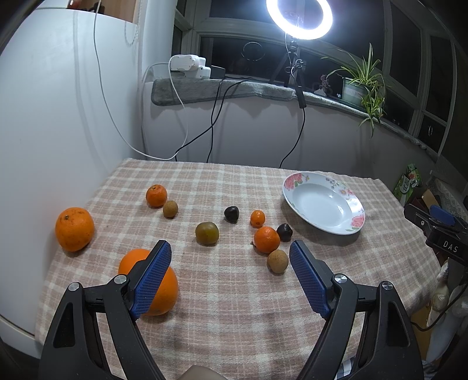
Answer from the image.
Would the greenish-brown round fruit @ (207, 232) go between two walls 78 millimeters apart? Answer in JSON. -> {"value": true}
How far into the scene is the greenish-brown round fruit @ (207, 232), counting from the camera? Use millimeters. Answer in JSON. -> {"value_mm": 241}
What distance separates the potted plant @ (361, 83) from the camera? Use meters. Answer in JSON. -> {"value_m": 0.427}
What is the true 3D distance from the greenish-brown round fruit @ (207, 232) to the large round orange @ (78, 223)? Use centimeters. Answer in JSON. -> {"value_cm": 19.5}
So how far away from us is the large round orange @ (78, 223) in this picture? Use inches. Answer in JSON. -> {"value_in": 7.5}
